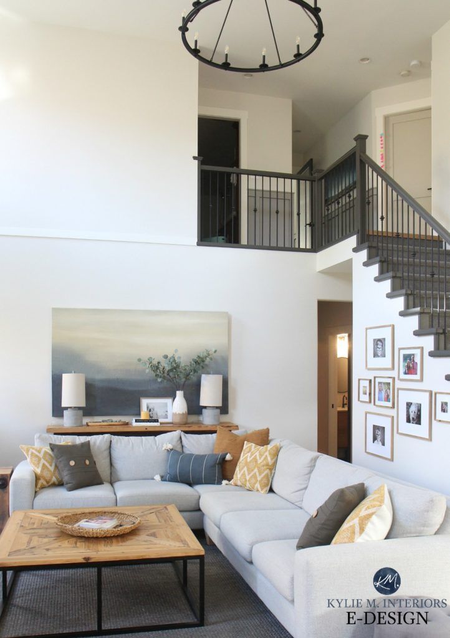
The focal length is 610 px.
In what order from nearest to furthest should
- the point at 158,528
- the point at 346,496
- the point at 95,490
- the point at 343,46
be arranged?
the point at 346,496, the point at 158,528, the point at 95,490, the point at 343,46

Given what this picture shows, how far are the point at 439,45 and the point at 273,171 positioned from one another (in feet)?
9.61

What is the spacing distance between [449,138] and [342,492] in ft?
16.8

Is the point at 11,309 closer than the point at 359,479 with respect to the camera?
No

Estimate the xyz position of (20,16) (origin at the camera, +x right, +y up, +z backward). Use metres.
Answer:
(-2.36, 3.49, -7.07)

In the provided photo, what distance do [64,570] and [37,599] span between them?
0.55 m

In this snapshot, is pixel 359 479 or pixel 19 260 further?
pixel 19 260

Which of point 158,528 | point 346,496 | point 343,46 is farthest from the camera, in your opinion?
point 343,46

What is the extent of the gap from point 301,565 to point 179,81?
6271 millimetres

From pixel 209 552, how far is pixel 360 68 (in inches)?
264

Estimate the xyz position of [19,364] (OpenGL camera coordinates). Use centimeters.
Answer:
(-224, -50, -666)

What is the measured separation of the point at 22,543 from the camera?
368 centimetres

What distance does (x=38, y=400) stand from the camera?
6.69 meters

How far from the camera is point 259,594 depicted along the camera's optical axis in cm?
366

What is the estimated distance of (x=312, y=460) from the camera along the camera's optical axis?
4.73 meters

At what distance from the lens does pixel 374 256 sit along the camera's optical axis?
20.5 ft

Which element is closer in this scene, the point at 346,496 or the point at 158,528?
the point at 346,496

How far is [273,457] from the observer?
5.23 metres

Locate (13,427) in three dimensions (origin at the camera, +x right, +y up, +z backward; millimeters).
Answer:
(-2275, -1169, -6594)

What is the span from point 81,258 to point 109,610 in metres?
4.12

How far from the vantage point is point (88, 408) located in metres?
6.78

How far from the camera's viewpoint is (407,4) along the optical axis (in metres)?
6.97

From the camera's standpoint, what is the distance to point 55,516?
4.30 m
